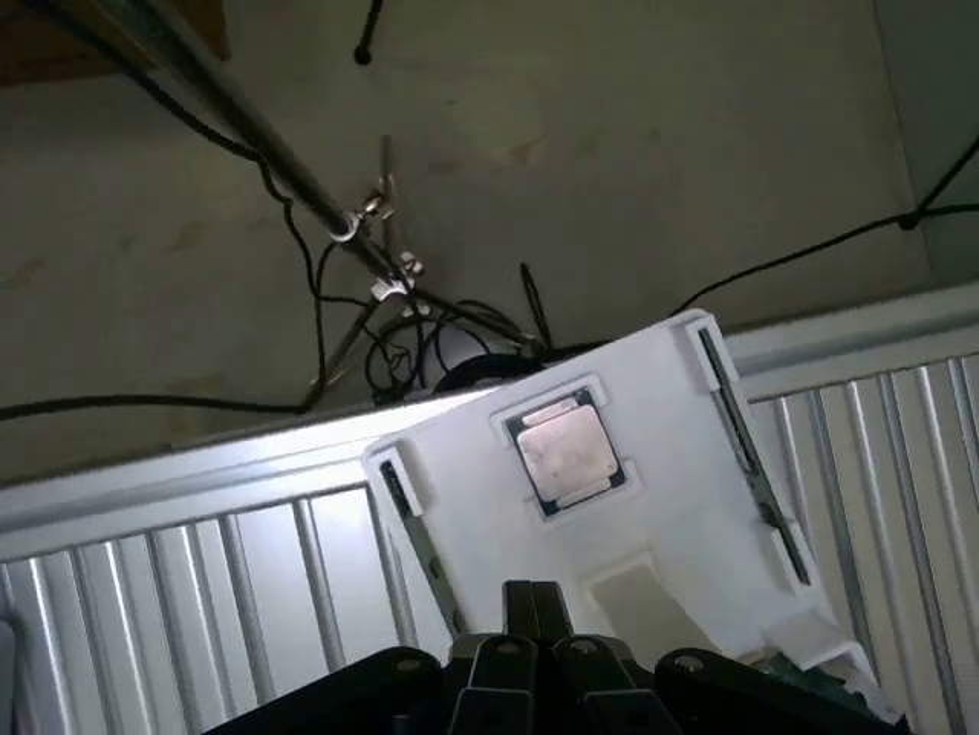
Prompt: Looking at this photo, what's the depth of the processor chip at pixel (569, 458)? Reply in plain English.
Response: The processor chip at pixel (569, 458) sits about 0.298 m away.

Prompt: Any idea how wide the processor chip at pixel (569, 458) is? Reply in plain English.
Response: 0.043 m or so.

